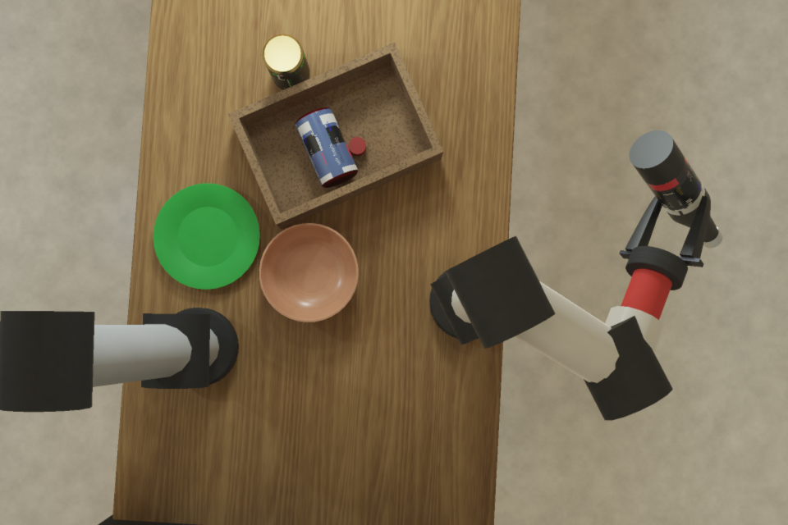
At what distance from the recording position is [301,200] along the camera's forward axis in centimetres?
160.9

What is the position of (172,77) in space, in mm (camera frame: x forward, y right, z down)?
(1626, -383, -321)

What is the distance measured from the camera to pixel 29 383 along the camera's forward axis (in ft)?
3.343

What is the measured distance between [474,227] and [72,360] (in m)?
0.772

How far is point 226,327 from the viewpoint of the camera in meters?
1.564

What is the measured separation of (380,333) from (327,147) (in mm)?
327

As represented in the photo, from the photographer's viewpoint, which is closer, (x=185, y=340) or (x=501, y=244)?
(x=501, y=244)

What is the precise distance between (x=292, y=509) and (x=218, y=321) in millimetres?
340

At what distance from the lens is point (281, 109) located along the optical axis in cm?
160.6

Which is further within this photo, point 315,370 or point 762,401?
point 762,401

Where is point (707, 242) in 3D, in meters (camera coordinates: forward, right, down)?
(1.356, 0.454, -0.029)

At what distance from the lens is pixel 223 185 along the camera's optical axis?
1599mm

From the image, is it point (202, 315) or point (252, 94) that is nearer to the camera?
point (202, 315)

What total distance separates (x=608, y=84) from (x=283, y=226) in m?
1.279

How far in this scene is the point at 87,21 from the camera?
8.346 ft

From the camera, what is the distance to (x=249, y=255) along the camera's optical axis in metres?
1.593

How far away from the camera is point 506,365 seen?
8.149ft
